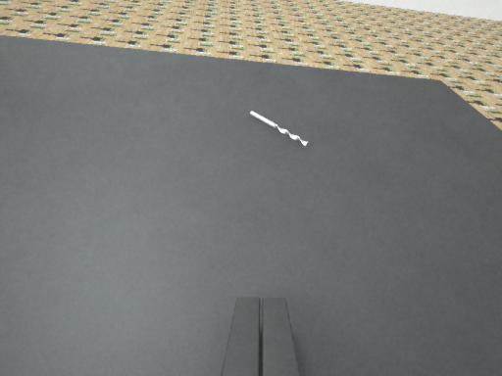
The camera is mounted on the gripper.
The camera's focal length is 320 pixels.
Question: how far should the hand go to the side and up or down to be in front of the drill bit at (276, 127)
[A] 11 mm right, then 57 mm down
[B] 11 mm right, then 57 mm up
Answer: [B]

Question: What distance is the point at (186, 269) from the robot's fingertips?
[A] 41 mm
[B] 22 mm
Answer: [A]

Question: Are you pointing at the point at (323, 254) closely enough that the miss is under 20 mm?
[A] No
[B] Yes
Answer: [A]

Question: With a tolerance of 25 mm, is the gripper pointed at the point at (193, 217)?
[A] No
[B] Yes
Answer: [A]

